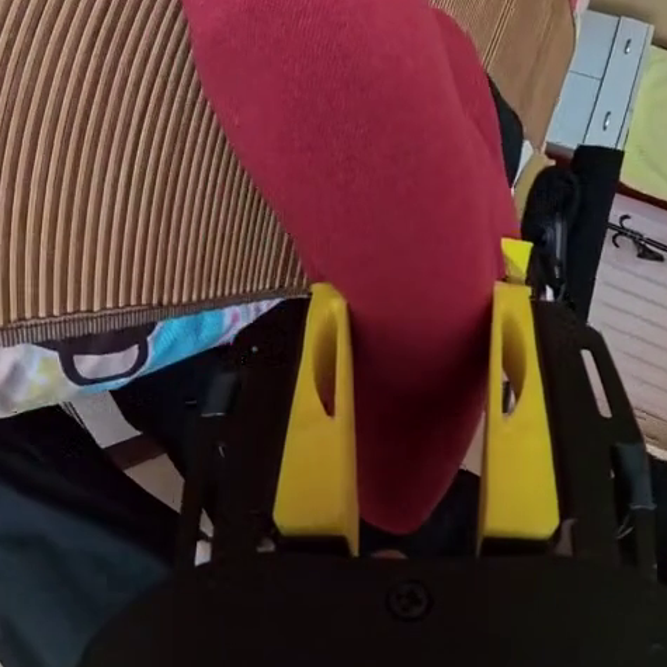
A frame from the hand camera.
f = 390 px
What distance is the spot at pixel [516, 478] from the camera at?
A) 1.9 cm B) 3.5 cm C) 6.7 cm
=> C) 6.7 cm
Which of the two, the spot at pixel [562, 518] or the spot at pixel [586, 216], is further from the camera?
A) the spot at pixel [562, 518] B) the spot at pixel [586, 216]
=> B) the spot at pixel [586, 216]
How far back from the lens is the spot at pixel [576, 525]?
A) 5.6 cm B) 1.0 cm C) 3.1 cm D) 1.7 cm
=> A) 5.6 cm
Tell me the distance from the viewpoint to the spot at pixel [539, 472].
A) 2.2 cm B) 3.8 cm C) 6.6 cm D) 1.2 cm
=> C) 6.6 cm
